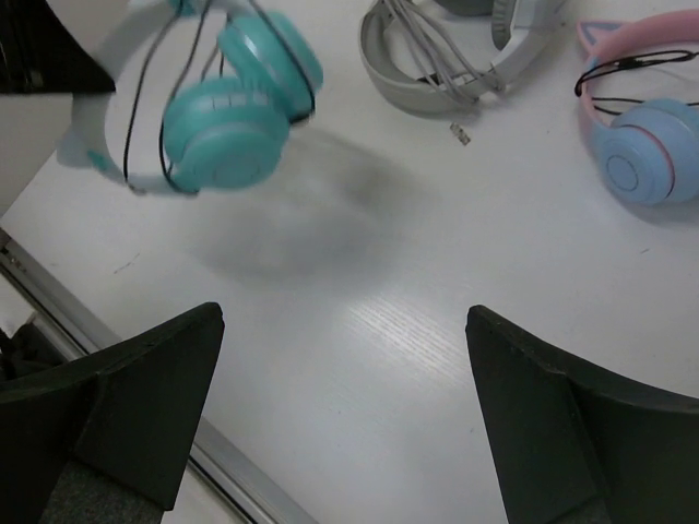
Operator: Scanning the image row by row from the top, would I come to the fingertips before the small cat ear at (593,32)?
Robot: No.
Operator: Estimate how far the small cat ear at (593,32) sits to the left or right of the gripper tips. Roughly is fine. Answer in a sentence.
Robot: Laterally, the small cat ear at (593,32) lies away from the gripper tips by 23cm right.
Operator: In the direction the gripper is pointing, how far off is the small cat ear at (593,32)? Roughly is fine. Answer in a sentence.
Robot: The small cat ear at (593,32) lies ahead of the gripper tips, along the gripper axis, by 36cm.
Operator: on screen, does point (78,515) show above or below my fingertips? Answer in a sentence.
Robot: In the picture, point (78,515) is below the fingertips.
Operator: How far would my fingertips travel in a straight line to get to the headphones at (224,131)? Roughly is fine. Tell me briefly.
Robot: Straight-line range from the fingertips to the headphones at (224,131): 18cm.
